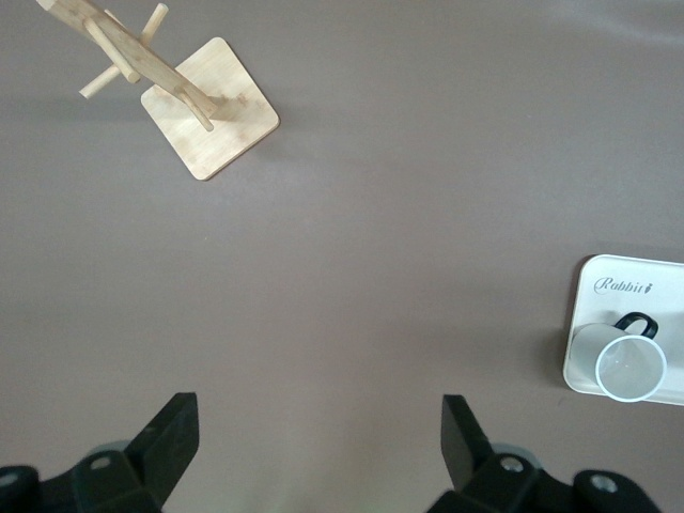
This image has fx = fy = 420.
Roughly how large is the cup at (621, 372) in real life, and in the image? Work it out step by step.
Real size ≈ 10.7 cm
Endpoints: (608, 325), (630, 401)
Apparent size = √((630 - 608)² + (401 - 325)²) = 79 px
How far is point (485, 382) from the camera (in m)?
0.66
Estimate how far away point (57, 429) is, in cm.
69.6
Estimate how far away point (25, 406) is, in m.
0.69
